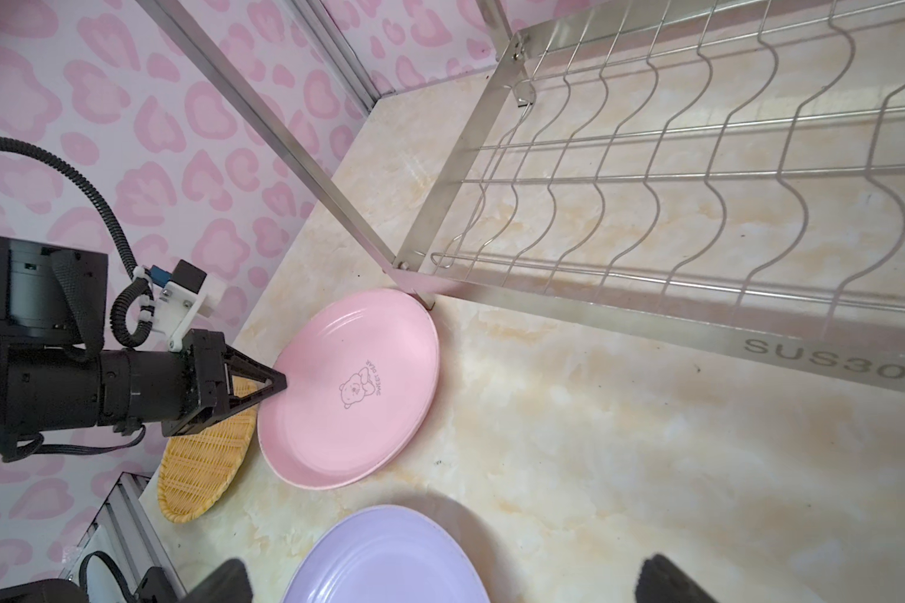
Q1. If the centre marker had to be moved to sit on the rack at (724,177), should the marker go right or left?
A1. right

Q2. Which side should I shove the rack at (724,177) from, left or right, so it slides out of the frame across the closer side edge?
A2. left

